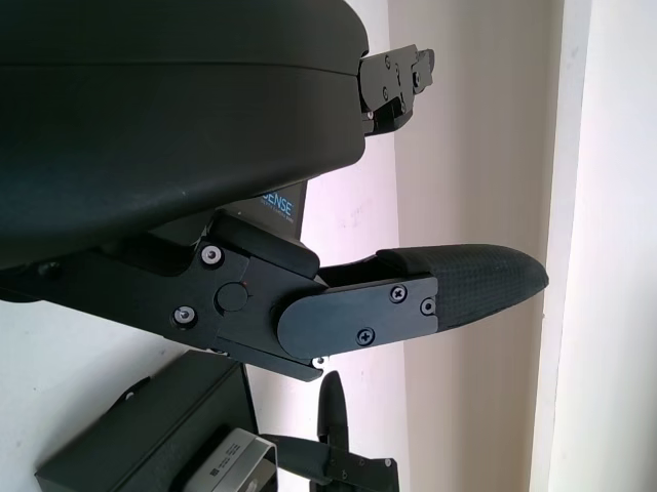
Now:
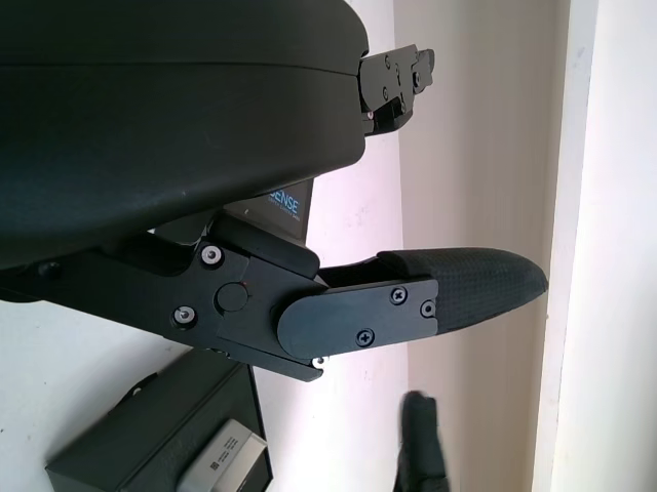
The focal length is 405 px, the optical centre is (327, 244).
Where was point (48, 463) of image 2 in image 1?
[38, 470]
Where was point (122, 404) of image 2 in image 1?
[114, 409]
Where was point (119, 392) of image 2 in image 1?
[111, 396]
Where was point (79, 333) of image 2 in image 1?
[70, 338]
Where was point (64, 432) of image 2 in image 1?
[54, 437]
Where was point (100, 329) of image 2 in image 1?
[91, 333]
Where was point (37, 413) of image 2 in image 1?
[27, 419]
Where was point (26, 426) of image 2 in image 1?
[15, 433]
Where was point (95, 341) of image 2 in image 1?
[87, 346]
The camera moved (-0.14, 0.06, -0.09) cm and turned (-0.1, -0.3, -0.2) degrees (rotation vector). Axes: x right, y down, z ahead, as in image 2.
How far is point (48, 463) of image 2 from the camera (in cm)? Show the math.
In image 1: (38, 470)
Lens distortion: small
Corrected for the turn = (38, 470) rotated by (0.1, 0.3, 0.2) degrees = (41, 467)
Parallax in x = 41 - 48 = -7 px, too small to triangulate
Depth ≈ 12.4 cm
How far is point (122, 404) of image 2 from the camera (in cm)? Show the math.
In image 1: (114, 409)
Lens distortion: small
Corrected for the turn = (114, 409) rotated by (0.1, 0.3, 0.2) degrees = (116, 407)
Parallax in x = 116 - 122 = -6 px, too small to triangulate
Depth ≈ 14.0 cm
